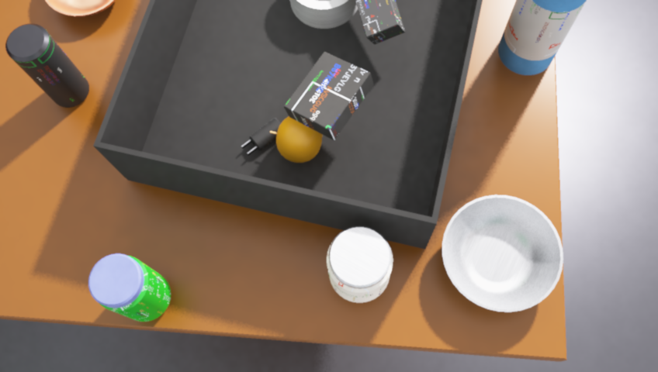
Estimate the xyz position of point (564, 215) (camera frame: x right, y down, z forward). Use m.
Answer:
(0.591, 0.075, 1.637)

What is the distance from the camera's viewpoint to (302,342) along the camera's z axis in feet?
5.125

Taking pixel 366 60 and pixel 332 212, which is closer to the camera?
pixel 332 212

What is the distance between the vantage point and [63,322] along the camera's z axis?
2.692ft

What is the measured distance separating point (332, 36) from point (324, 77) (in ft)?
0.475

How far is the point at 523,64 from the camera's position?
867mm

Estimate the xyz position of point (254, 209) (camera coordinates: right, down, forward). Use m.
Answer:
(-0.096, 0.031, 0.843)

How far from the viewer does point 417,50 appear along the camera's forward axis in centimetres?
90.5

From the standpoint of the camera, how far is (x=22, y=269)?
83.0 centimetres

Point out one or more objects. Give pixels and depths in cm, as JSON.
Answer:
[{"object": "can", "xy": [47, 64], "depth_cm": 79.9}, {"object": "box", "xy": [329, 95], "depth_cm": 78.5}, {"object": "charger", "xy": [263, 136], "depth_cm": 85.2}, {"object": "bowl", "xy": [502, 253], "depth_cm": 80.8}]

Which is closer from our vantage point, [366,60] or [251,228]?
[251,228]

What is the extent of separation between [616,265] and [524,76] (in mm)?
895

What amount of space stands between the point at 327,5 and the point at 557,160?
1.205ft

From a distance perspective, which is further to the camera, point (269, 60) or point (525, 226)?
point (269, 60)

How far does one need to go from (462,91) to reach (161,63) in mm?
401

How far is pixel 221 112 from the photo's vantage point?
0.887m

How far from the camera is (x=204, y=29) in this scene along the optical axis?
930 millimetres

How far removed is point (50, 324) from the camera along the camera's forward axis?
1.600 meters
